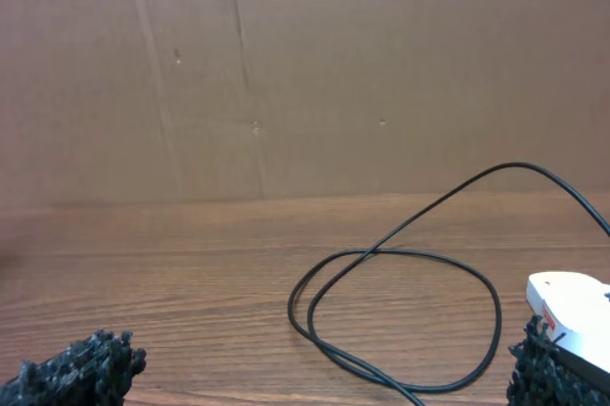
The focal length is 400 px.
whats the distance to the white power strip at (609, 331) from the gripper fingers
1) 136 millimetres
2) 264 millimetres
2) 264 millimetres
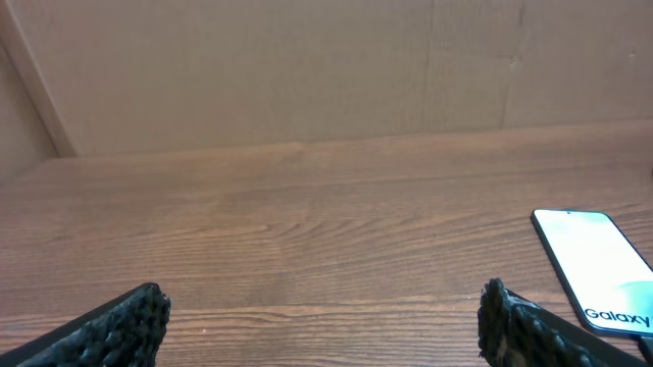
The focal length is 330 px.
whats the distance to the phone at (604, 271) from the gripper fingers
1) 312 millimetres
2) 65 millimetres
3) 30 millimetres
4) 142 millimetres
1) 312 millimetres
